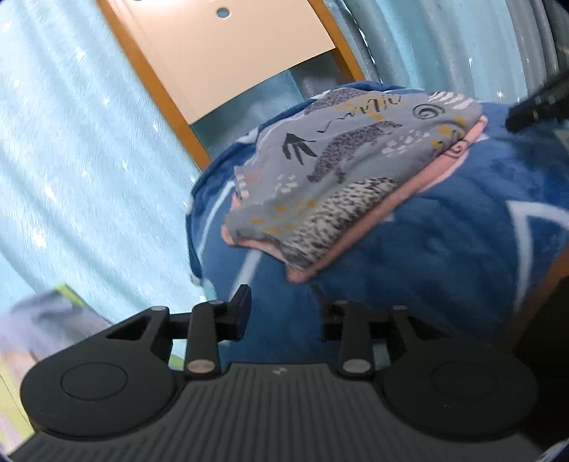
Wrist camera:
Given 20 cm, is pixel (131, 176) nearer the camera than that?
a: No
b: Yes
a

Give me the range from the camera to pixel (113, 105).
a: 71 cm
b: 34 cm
b

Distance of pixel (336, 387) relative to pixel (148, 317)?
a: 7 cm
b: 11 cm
a

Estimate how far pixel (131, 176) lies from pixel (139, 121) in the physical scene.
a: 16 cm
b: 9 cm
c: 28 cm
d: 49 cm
b

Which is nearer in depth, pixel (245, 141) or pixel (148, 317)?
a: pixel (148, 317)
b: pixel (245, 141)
a

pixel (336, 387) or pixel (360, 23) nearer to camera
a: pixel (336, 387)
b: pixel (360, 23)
a

